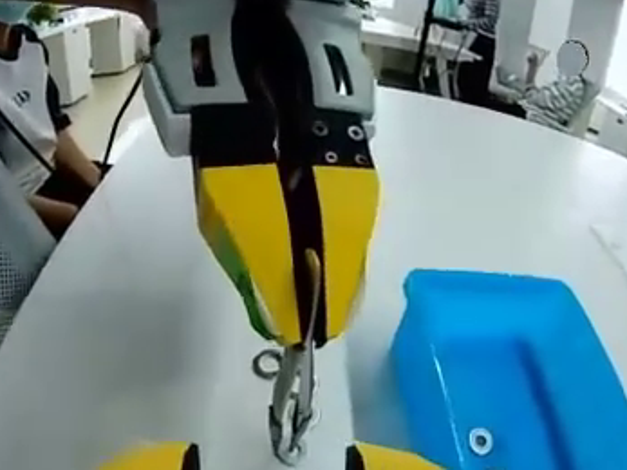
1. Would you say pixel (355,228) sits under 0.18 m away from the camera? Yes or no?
Yes
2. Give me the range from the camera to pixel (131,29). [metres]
About 3.40 m.
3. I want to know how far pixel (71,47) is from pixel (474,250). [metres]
Best guess: 3.45 m.
